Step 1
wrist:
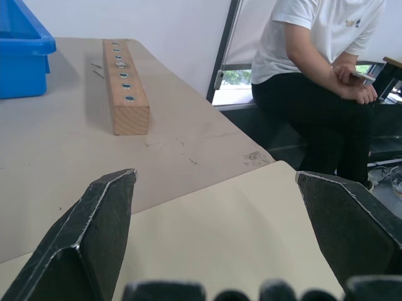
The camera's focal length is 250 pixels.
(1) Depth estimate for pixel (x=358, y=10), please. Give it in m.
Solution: 0.877
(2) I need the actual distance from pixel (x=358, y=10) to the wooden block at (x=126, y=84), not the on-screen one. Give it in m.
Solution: 0.982
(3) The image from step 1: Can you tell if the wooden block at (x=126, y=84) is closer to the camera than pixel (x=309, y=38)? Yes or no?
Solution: yes
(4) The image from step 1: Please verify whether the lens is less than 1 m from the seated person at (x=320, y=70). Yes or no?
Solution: yes
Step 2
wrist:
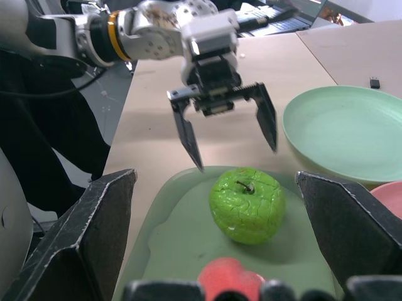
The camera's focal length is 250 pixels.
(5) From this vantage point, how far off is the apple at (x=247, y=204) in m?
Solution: 0.222
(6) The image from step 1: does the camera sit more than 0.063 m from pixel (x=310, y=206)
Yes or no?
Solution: yes
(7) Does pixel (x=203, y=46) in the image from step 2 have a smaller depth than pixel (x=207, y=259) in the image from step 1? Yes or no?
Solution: no
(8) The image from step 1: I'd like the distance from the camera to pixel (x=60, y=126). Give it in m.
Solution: 0.245
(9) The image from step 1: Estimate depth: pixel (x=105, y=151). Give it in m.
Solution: 0.230
